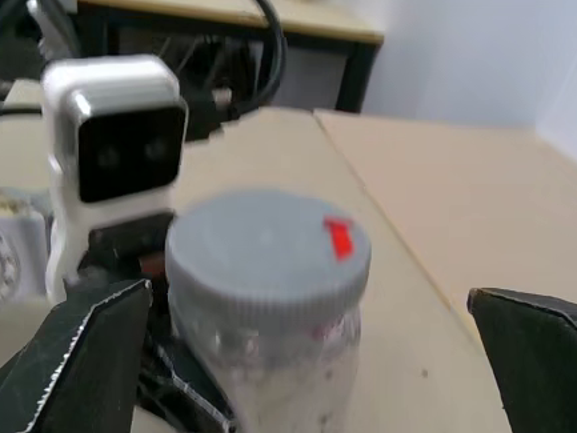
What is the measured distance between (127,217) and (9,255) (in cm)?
8.3

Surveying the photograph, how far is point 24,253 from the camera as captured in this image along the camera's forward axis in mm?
242

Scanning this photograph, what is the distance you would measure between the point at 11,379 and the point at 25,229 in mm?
199

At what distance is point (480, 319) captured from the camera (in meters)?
0.10

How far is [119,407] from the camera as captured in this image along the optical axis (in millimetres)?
79

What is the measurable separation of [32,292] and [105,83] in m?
0.13

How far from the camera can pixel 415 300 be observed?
403mm

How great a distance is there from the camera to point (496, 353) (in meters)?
0.09

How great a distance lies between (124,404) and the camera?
8.2 centimetres

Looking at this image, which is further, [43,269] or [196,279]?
[43,269]

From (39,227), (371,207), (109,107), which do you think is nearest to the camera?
(109,107)

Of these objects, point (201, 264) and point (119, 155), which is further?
point (119, 155)

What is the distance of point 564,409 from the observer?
0.07 metres

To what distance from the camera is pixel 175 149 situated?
0.19m

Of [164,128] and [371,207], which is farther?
[371,207]

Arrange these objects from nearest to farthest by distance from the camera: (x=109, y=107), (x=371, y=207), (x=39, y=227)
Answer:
1. (x=109, y=107)
2. (x=39, y=227)
3. (x=371, y=207)

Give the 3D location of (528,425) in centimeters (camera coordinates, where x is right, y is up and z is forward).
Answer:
(3.9, -3.4, 8.3)

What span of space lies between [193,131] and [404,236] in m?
0.30

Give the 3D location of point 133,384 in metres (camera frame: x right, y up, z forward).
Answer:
(-0.027, -0.029, 0.088)

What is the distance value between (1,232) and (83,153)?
0.10 meters

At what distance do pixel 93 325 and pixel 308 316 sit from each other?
59 millimetres

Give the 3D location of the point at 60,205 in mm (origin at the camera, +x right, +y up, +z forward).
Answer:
(-82, 4, 184)

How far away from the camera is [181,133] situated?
191mm
